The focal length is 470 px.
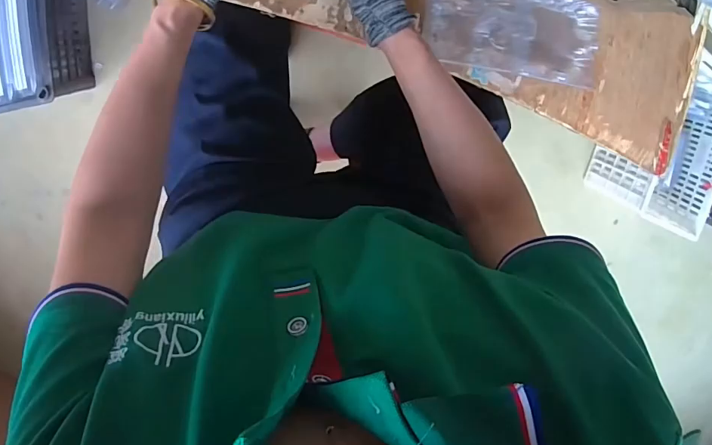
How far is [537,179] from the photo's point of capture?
4.246 ft

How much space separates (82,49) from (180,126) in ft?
1.99

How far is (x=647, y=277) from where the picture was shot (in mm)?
1511

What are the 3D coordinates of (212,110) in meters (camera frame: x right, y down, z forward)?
(-0.151, -0.119, 0.467)

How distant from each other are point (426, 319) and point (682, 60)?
28.42 inches

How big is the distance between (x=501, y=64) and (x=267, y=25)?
0.28 m

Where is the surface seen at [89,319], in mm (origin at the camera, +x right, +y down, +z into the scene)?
(-160, 60, 245)

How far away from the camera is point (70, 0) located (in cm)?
75.8

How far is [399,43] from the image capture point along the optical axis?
43.9 cm

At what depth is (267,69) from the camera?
48.9 centimetres

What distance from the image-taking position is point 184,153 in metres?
0.47

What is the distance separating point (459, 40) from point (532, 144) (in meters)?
0.83

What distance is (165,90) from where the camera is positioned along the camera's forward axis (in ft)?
1.14

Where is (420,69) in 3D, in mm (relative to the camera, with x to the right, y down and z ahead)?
(65, -148, 434)

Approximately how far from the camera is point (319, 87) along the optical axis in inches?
38.54

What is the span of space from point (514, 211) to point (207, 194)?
30.0 cm

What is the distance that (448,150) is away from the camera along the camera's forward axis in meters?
0.43
